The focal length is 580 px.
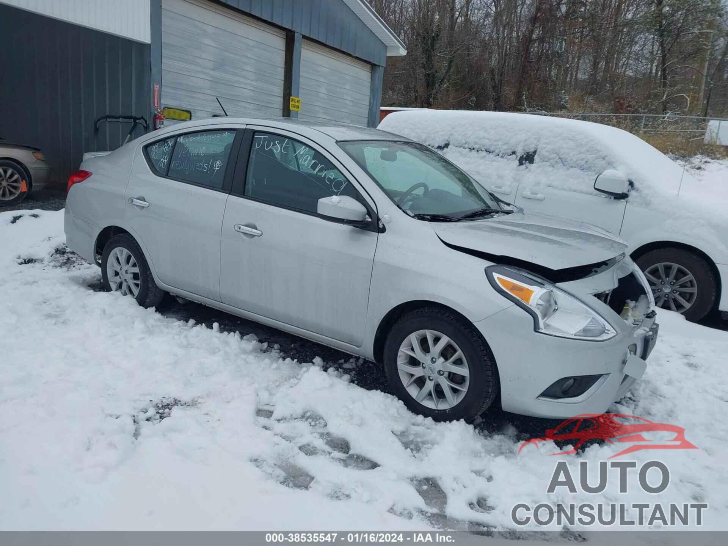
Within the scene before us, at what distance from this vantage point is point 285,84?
11898 millimetres

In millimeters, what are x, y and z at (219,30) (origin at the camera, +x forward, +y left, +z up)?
(10023, 2510, 4225)

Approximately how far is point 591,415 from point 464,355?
28.8 inches

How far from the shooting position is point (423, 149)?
446 cm

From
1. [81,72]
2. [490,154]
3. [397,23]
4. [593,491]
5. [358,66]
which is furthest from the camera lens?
[397,23]

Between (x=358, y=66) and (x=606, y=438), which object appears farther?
(x=358, y=66)

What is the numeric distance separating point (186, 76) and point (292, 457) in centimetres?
831

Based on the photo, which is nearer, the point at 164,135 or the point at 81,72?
the point at 164,135

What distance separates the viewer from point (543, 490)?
272cm

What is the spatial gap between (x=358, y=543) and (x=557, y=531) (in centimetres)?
88

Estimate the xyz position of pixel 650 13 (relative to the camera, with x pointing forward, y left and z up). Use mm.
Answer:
(20562, -10209, 9248)

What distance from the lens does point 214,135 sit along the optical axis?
14.0 feet

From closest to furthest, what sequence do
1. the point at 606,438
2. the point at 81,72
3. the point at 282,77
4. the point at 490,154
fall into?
the point at 606,438 → the point at 490,154 → the point at 81,72 → the point at 282,77

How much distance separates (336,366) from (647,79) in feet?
73.2

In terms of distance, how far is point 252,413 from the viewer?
10.5 feet

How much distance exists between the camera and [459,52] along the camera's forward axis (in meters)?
25.3

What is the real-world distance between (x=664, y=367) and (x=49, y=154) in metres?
10.7

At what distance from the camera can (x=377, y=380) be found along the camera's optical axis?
3.88 metres

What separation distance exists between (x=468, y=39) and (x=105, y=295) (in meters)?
24.1

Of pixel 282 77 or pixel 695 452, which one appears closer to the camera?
pixel 695 452

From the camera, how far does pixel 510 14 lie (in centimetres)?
2455

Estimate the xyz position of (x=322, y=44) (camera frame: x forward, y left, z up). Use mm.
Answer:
(12523, 902, 4965)

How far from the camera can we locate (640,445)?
124 inches
